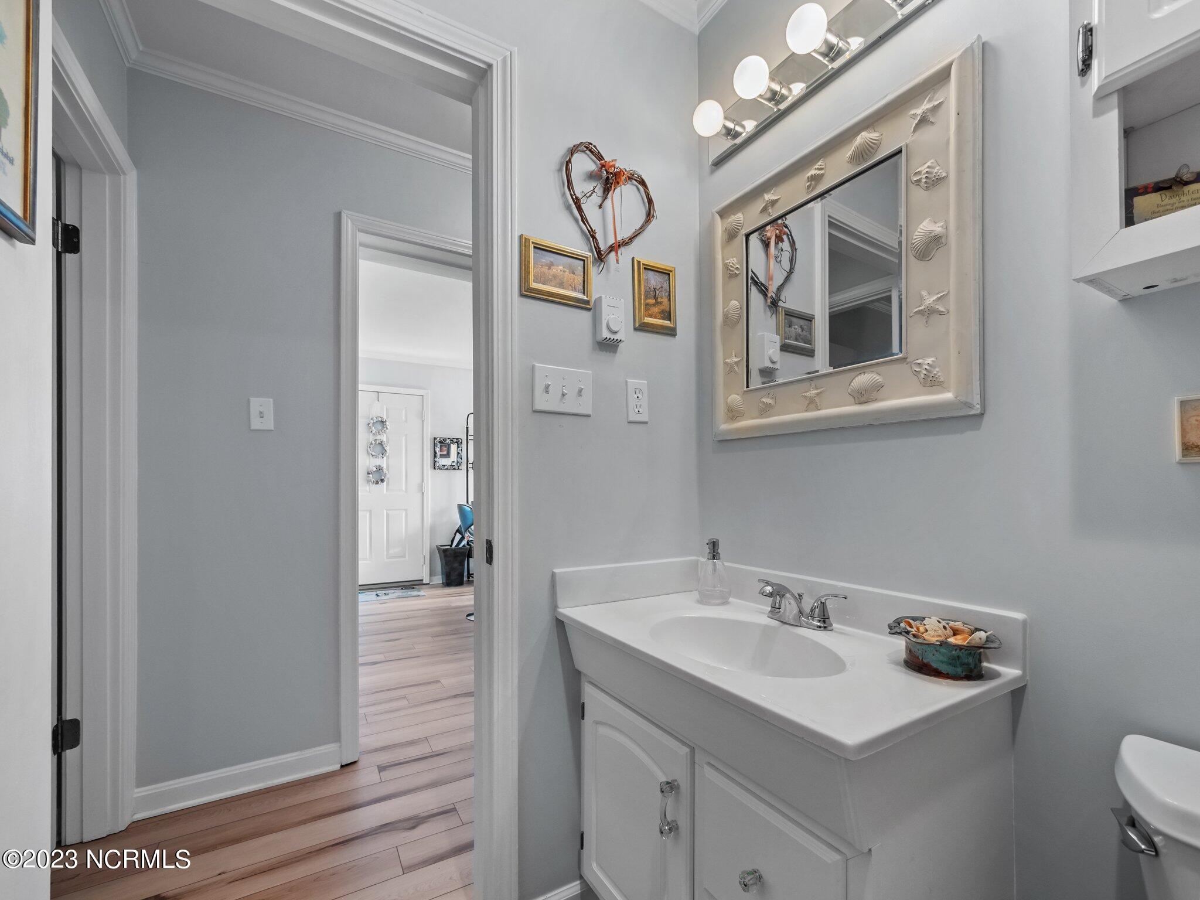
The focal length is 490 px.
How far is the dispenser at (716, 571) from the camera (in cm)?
127.5
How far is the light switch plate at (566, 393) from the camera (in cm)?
120.7
